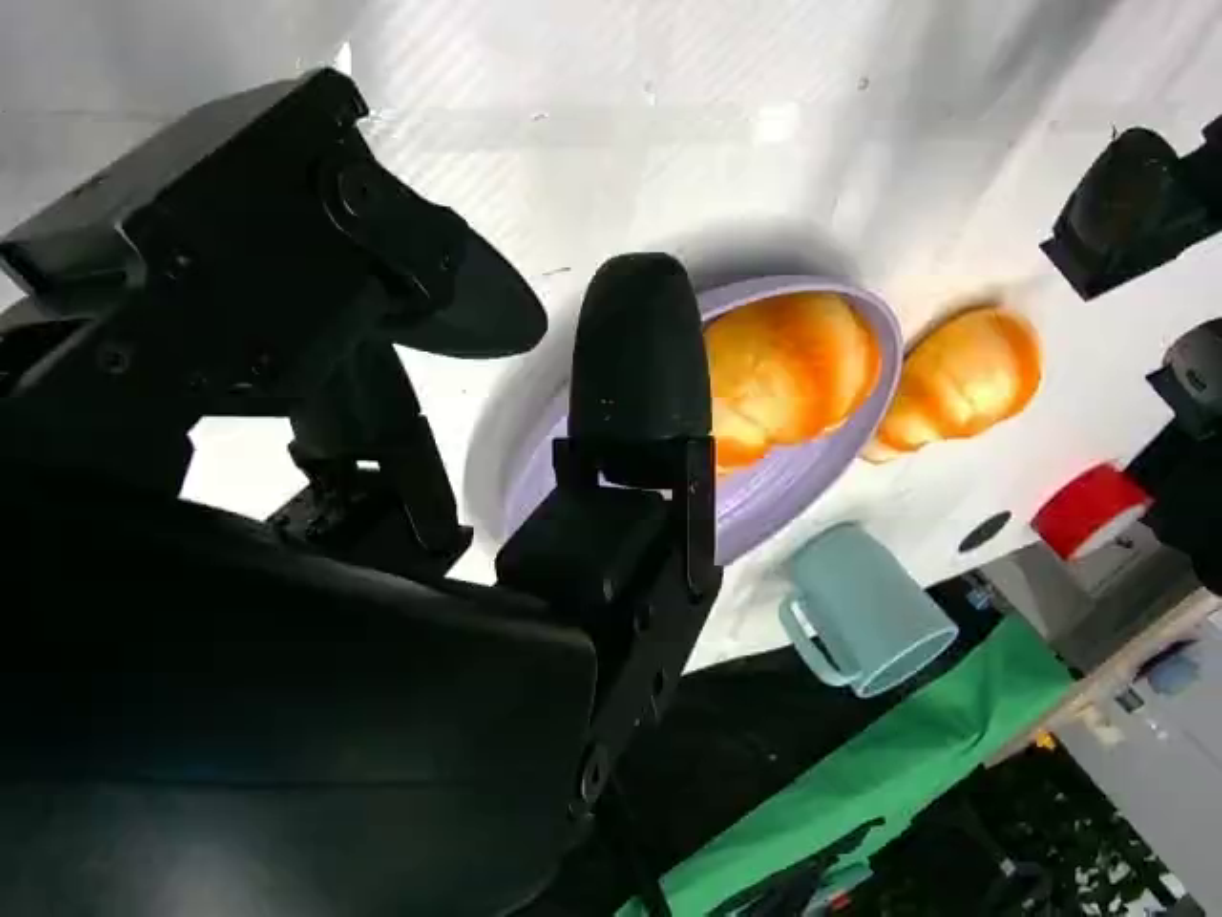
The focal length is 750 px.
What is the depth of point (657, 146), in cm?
22.1
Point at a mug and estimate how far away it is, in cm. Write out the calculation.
Pixel: (854, 600)
Endpoints: (796, 552), (910, 676)
Span in the image = √((910 − 796)² + (676 − 552)²) = 168 px
True span ≈ 11.2 cm
Depth = focal length × true span ÷ span in the image = 750 × 11.2 ÷ 168 = 50.0 cm
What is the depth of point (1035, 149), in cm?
30.4
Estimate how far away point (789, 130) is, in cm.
23.9
